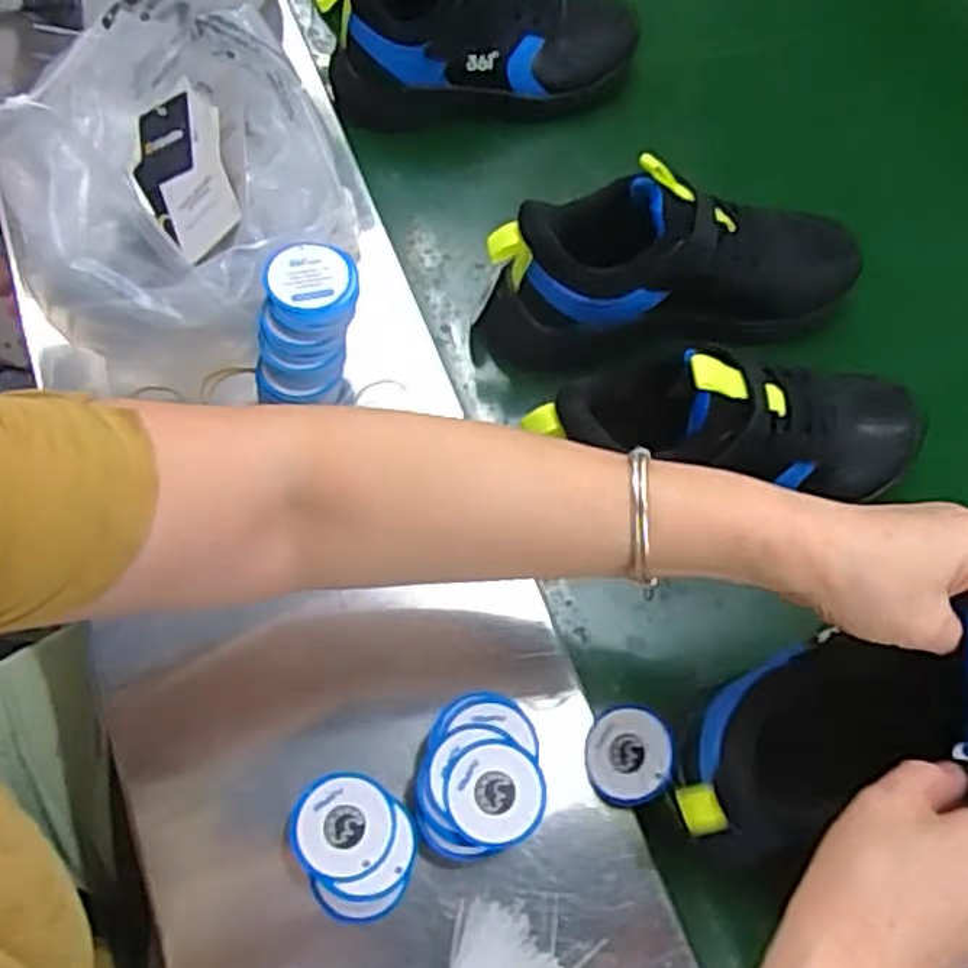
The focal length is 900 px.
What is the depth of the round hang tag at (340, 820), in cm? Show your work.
Opposite edges: (287, 827), (394, 827)
Physical size ≈ 5.2 cm
Size in pixels = 394 − 287 = 107 px
Distance from the camera = focal length × physical size ÷ size in pixels = 900 × 5.2 ÷ 107 = 43.7 cm
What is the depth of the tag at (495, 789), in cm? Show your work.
Opposite edges: (493, 740), (493, 851)
Physical size ≈ 5.4 cm
Size in pixels = 851 − 740 = 111 px
Distance from the camera = focal length × physical size ÷ size in pixels = 900 × 5.4 ÷ 111 = 43.8 cm
